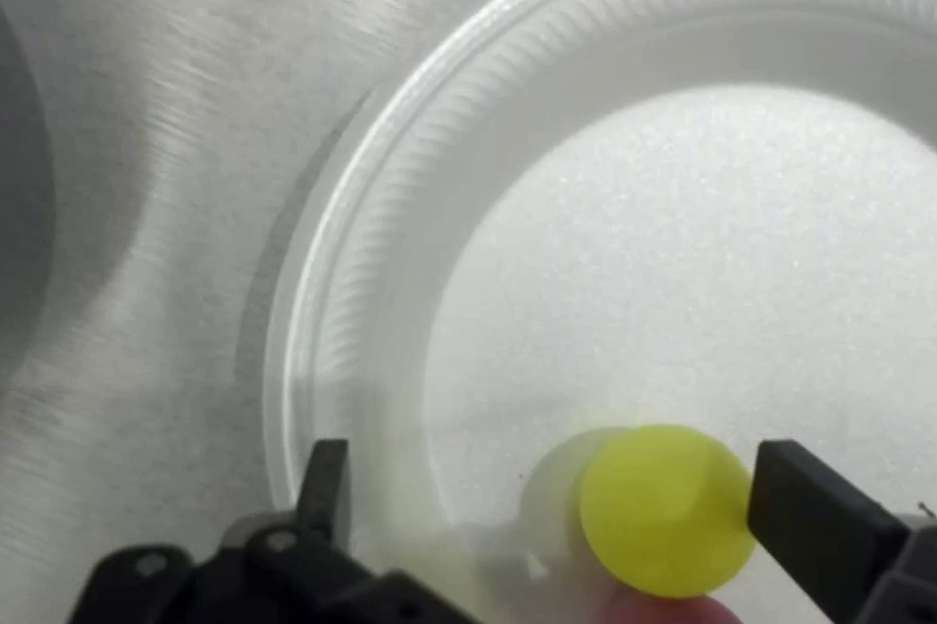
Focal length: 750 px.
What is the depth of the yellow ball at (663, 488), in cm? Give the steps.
True span: about 4.1 cm
Opposite edges: (659, 426), (671, 596)
Span in the image = sqrt((671 - 659)^2 + (596 - 426)^2) = 170 px
Distance from the camera = focal length * true span / span in the image = 750 * 4.1 / 170 = 18.1 cm
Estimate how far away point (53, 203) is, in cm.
19.3
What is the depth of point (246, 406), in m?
0.200
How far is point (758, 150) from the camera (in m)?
0.190
